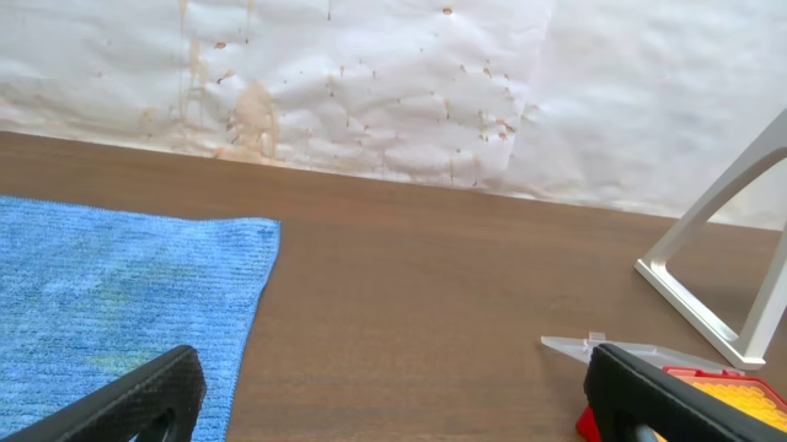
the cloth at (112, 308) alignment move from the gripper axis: 22.5 cm left, 12.6 cm down.
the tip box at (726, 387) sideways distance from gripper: 22.7 cm right.
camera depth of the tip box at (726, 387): 27.3 cm.
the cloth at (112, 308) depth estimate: 31.1 cm.
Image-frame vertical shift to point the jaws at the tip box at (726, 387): Down.
